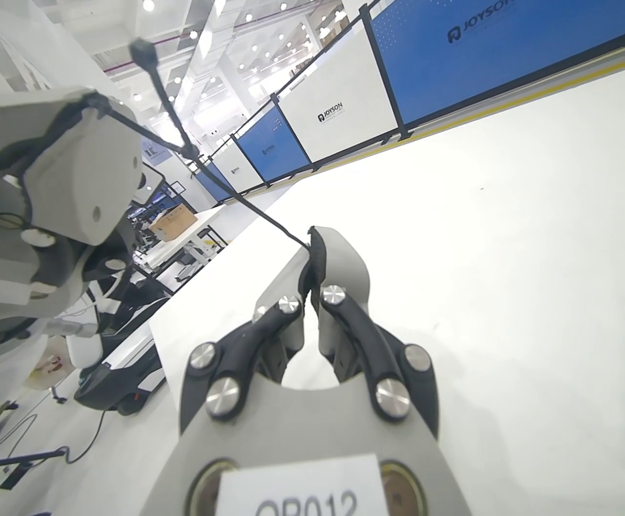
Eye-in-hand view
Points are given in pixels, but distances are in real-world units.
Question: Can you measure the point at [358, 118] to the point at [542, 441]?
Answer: around 2.69 m

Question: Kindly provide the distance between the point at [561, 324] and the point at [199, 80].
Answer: around 8.55 m

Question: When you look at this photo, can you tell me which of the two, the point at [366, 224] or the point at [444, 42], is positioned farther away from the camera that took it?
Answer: the point at [444, 42]

